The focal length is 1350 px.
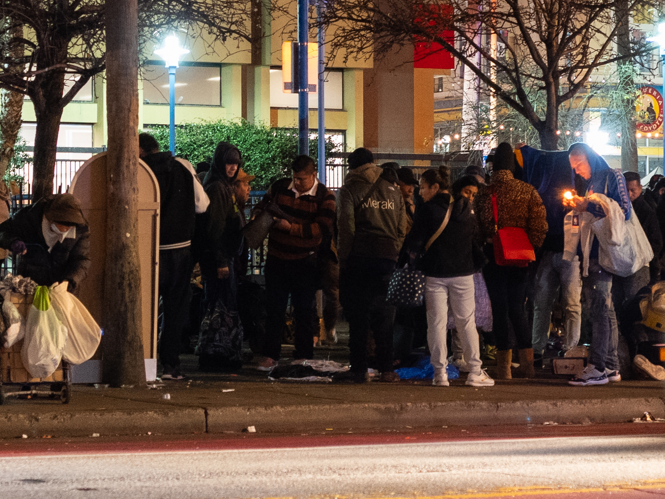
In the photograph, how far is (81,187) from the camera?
11532mm

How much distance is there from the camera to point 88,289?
11.6 metres

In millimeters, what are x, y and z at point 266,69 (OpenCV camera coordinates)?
(-2327, -6338, 47339)

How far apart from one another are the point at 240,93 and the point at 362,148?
114 ft

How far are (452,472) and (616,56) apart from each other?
37.1ft

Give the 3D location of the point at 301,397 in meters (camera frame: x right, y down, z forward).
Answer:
(-0.25, 1.19, 10.94)

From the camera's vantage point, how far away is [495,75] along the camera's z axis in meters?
27.0

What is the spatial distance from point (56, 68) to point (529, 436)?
28.6 feet

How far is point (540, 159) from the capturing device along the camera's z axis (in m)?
13.4

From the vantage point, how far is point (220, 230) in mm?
12471

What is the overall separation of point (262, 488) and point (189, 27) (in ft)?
40.4

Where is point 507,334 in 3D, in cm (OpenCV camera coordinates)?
(161, 78, 1235)

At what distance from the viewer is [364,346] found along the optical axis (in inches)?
474

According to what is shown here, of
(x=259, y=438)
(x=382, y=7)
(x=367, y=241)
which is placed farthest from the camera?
(x=382, y=7)

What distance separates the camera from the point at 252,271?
18.2m

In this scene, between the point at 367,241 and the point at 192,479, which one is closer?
the point at 192,479

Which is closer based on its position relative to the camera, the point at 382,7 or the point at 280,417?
the point at 280,417

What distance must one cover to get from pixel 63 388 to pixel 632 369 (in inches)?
208

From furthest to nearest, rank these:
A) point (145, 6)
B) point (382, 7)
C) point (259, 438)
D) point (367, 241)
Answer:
point (382, 7) > point (145, 6) > point (367, 241) > point (259, 438)

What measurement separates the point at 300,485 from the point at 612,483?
1.75 m

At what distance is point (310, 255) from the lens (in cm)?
1241

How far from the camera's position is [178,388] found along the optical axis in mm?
11549
